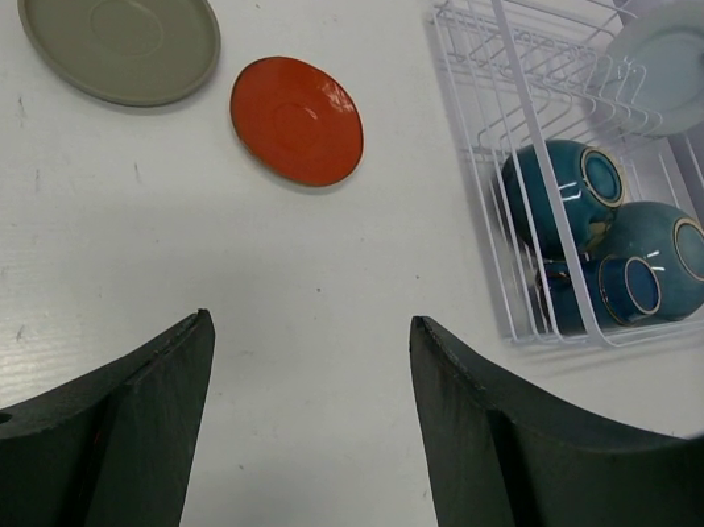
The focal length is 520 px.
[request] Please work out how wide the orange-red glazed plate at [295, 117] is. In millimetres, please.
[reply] 121 mm
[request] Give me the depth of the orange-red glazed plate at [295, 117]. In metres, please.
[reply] 0.441 m
